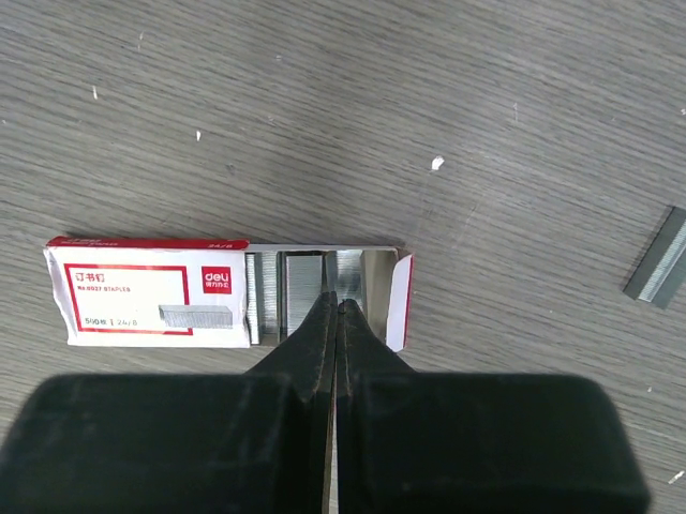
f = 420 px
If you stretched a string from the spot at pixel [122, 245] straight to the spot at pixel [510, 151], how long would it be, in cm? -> 13.6 cm
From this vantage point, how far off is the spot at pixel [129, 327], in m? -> 0.151 m
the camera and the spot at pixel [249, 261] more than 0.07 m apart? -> yes
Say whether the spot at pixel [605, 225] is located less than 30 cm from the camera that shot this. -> yes
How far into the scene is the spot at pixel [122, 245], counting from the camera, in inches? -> 5.6 in
